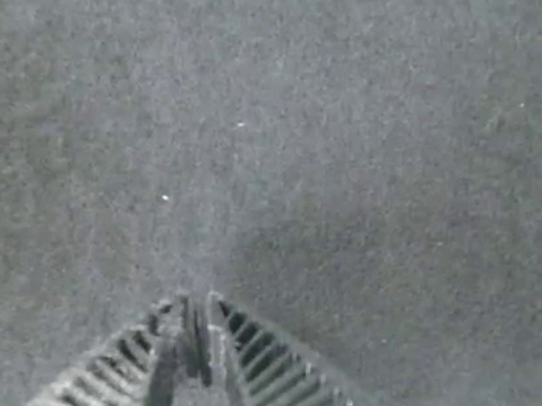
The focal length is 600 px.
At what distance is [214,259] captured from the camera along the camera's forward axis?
14.1 centimetres

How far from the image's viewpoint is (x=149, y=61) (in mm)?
138

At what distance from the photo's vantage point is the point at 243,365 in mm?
105

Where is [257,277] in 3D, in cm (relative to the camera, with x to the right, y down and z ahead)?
(-0.3, 1.8, 14.1)

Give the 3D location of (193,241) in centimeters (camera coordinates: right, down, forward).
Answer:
(-1.8, 0.9, 14.0)

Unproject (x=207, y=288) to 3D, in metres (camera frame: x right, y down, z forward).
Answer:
(-0.015, 0.020, 0.141)

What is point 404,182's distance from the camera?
0.465 feet

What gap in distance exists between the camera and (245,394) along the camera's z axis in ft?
0.317

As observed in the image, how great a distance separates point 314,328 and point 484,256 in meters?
0.043

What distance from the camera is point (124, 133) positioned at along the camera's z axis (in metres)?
0.139

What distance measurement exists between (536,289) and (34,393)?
0.122m

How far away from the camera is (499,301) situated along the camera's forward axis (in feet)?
0.472

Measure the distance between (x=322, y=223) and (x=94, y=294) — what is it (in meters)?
0.057

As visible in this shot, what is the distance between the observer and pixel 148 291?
14.0cm

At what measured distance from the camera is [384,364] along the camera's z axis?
0.144 meters

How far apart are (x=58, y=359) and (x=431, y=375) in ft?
0.293

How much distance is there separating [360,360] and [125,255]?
6.1 cm

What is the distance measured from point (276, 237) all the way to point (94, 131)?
4.9 cm
